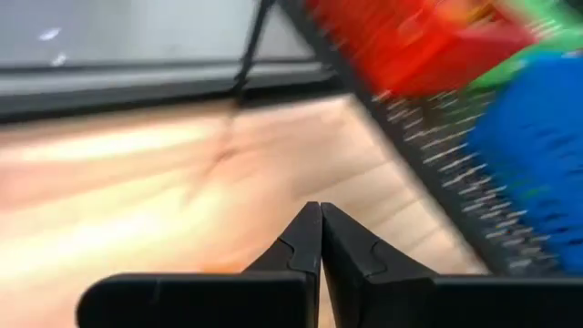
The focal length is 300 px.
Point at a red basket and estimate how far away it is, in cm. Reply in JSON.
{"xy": [420, 55], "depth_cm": 14.8}
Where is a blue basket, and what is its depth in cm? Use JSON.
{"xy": [525, 138], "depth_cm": 14.8}
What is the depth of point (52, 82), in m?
0.24
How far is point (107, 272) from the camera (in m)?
0.19
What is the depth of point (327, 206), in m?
0.10
